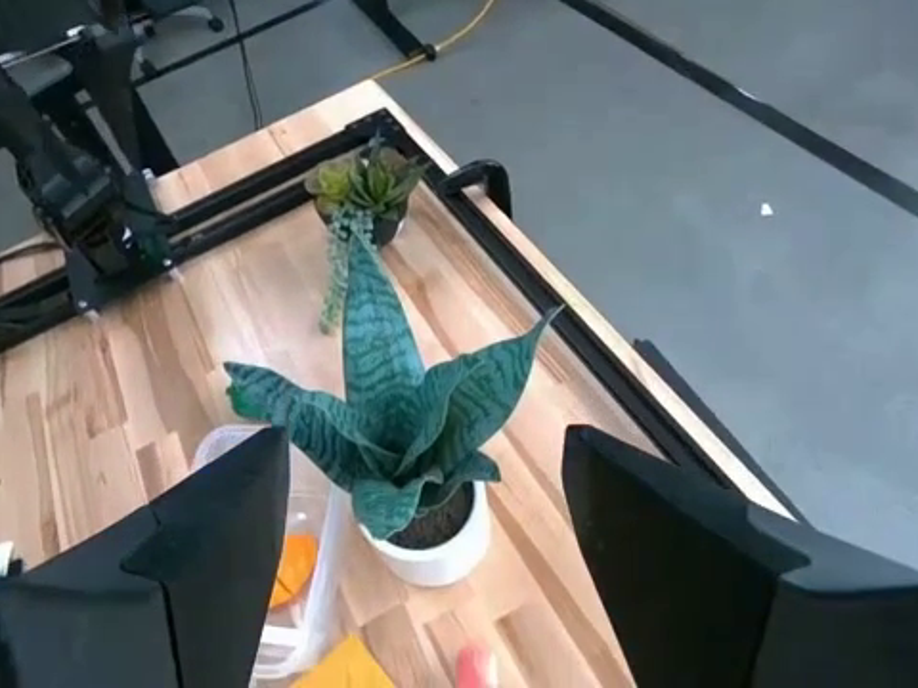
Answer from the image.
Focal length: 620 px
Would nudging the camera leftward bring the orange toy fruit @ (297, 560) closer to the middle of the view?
yes
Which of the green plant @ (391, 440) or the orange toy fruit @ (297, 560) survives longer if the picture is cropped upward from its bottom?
the green plant
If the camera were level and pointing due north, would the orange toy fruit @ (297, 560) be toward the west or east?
west
